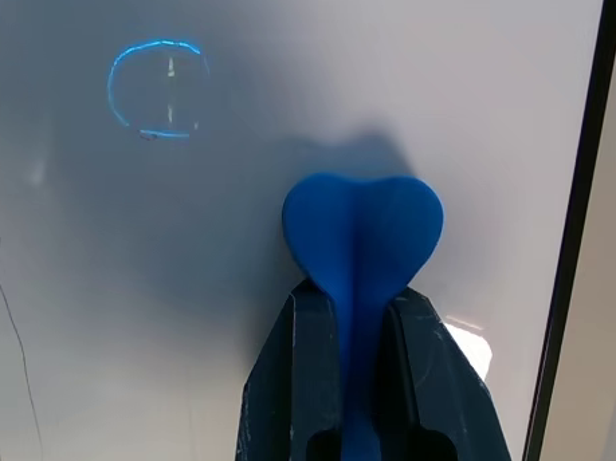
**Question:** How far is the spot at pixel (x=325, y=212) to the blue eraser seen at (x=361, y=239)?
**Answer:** I get 0.9cm.

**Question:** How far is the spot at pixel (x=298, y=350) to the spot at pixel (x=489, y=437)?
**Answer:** I get 3.3cm.

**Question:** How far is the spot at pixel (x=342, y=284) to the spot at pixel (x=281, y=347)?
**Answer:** I get 2.2cm.

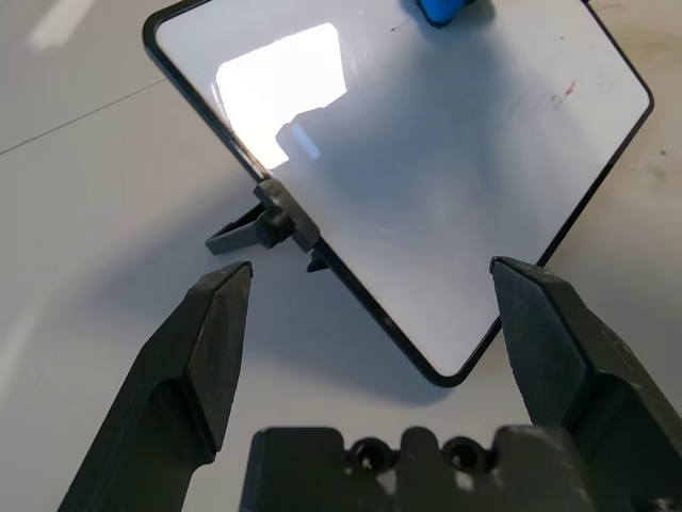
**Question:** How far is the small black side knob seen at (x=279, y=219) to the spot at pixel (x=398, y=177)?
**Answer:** I get 3.3cm.

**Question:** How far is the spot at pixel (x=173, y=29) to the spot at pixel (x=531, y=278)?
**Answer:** I get 7.9cm.

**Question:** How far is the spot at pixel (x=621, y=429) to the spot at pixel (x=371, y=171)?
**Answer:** I get 6.4cm.

